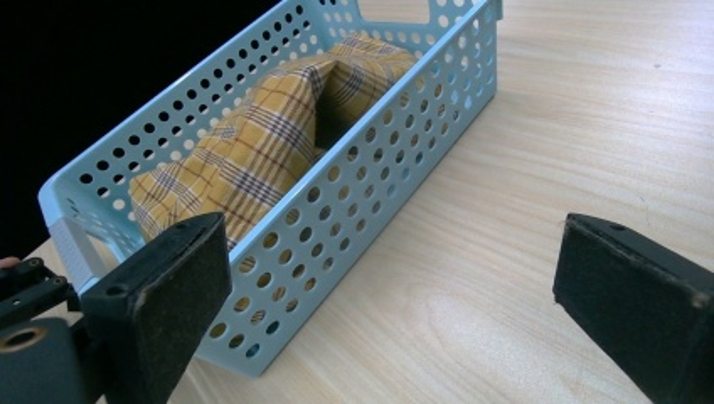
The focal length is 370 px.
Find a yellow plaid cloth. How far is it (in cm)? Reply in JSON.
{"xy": [246, 164], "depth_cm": 17.5}
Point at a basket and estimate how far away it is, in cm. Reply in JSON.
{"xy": [298, 251], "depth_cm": 18.7}
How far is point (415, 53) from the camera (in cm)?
31.7
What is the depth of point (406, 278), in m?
0.213
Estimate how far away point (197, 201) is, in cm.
21.9
